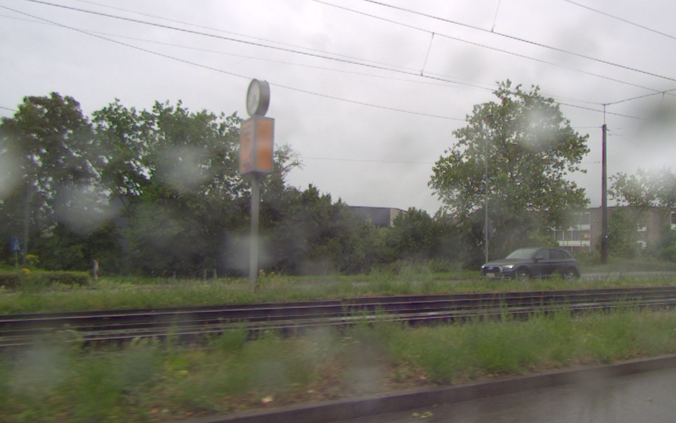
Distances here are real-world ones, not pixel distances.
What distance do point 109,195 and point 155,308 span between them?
32.2 m

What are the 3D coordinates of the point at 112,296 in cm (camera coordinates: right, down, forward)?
(-475, 174, 1234)

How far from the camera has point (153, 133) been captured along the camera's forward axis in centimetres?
4581

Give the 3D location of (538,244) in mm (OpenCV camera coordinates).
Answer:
(19775, 3072, 55188)

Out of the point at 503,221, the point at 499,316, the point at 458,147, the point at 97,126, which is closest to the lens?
the point at 499,316

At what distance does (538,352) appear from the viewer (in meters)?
6.30

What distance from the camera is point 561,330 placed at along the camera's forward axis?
7.38m

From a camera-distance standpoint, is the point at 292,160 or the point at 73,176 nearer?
the point at 73,176

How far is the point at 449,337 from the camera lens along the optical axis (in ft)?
21.4

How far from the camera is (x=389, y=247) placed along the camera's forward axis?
145 feet

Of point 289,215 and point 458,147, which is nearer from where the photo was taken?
point 289,215

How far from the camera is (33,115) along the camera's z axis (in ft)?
124

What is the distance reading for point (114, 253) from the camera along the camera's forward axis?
38309 mm

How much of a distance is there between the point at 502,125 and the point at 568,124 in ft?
15.7

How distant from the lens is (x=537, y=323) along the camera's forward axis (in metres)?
7.20

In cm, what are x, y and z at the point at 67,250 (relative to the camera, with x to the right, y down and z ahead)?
(-1704, 240, 3700)

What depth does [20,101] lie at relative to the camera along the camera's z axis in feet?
130

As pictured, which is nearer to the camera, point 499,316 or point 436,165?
point 499,316

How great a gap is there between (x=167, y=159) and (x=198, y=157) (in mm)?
2065

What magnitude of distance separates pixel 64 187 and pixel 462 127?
90.6 feet

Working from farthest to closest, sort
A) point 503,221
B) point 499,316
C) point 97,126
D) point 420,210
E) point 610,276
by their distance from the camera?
point 420,210
point 503,221
point 97,126
point 610,276
point 499,316

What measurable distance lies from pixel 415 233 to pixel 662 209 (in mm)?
26266

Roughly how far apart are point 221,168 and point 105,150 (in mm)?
7568
